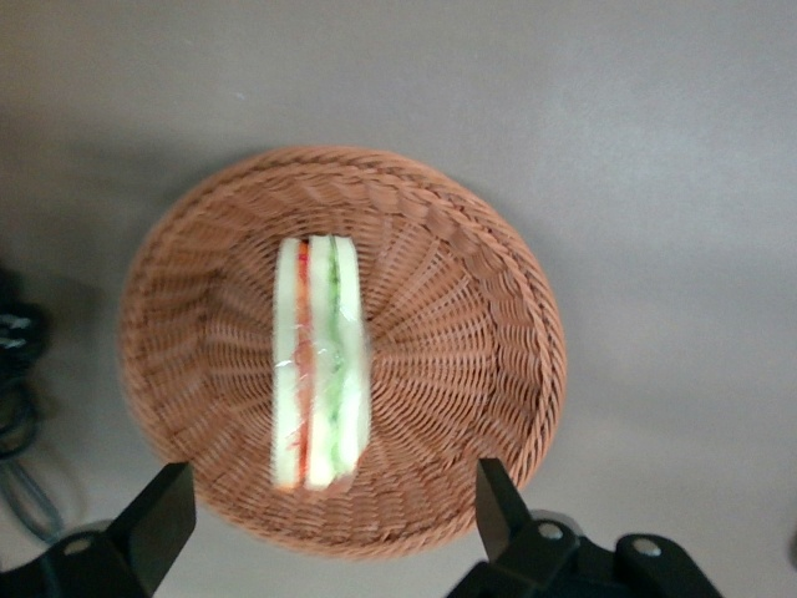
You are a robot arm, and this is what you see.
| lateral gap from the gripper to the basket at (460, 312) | 5.4 cm right |
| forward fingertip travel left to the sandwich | 11.6 cm |
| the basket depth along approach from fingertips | 17.7 cm |
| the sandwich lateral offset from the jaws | 3.5 cm left |
